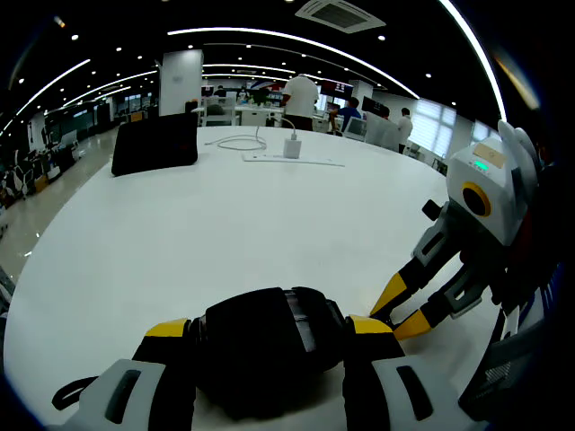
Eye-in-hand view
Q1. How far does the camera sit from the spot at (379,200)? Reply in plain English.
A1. The depth is 374 mm.

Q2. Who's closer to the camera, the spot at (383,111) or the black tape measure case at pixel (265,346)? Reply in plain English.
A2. The nearer one is the black tape measure case at pixel (265,346).

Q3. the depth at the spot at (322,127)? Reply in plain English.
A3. I'd say 3008 mm.

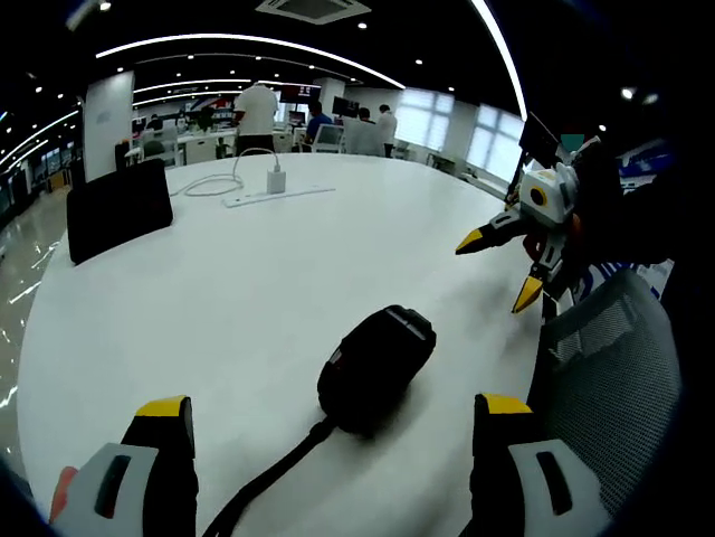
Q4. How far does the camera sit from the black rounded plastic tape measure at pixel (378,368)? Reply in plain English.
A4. The depth is 124 mm.

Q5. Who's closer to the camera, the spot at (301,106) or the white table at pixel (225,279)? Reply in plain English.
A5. The nearer one is the white table at pixel (225,279).

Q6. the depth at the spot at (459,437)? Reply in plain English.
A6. I'd say 157 mm.

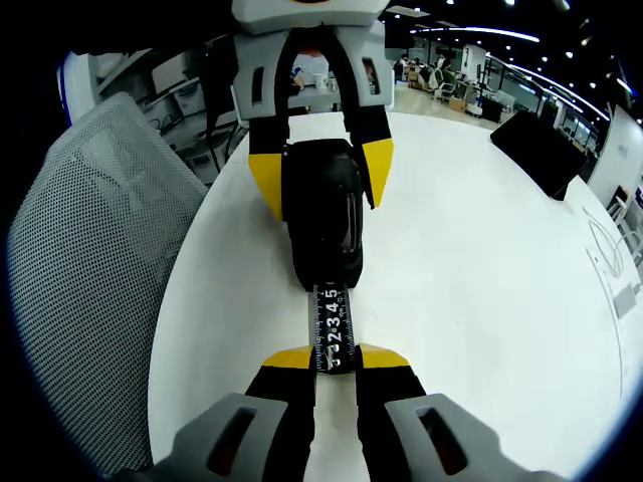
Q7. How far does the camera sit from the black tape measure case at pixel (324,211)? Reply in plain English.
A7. The depth is 111 mm.

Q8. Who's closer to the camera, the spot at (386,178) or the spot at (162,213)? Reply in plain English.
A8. The nearer one is the spot at (386,178).

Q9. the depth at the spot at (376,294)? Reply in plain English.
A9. I'd say 147 mm.

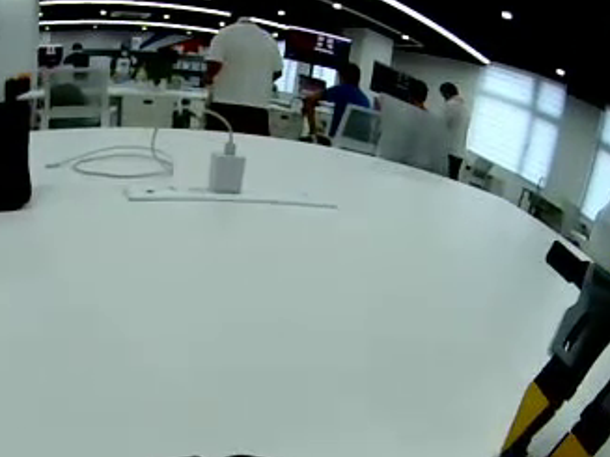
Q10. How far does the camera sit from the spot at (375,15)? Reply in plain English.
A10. The depth is 5849 mm.

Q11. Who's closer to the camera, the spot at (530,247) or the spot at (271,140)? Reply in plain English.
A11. The nearer one is the spot at (530,247).

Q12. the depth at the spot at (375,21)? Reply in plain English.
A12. I'd say 6044 mm.

